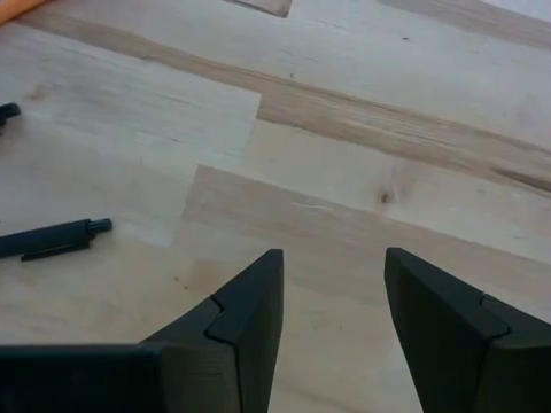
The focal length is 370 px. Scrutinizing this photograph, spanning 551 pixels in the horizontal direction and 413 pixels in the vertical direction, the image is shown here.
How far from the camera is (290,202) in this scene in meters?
0.185

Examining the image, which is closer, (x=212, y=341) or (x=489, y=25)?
(x=212, y=341)

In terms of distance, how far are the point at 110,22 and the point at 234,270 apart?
142mm

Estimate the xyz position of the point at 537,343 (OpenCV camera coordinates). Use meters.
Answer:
(0.041, 0.021, 0.055)

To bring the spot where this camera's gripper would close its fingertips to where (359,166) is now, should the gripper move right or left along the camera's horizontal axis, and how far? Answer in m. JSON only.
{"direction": "right", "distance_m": 0.023}

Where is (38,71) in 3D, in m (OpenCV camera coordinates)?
(-0.118, -0.067, 0.195)

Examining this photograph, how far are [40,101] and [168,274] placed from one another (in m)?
0.107

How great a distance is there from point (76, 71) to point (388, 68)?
15.9 centimetres

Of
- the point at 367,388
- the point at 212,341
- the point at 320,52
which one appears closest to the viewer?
the point at 212,341

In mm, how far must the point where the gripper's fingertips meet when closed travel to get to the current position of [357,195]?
84

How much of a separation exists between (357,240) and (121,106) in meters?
0.135

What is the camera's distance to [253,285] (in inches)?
3.16

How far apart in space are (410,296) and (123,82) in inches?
6.85

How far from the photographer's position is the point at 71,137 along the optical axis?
7.51 inches

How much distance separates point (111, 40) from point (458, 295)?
0.201 metres

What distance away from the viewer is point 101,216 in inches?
7.32

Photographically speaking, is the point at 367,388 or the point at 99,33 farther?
the point at 99,33

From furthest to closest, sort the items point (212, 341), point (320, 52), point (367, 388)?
1. point (320, 52)
2. point (367, 388)
3. point (212, 341)

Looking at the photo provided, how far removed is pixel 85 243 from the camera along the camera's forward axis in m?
0.182

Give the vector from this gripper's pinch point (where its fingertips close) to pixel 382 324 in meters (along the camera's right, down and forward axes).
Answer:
(0.032, 0.039, 0.070)

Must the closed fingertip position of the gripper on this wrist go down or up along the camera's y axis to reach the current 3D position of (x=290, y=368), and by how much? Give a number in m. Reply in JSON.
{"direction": "down", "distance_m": 0.058}

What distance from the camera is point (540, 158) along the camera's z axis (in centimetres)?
18.5

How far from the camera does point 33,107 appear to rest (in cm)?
19.3

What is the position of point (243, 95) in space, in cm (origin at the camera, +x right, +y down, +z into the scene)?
(-1.6, -5.6, 19.2)

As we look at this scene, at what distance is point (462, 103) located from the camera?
190 millimetres

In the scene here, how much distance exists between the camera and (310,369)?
176 mm
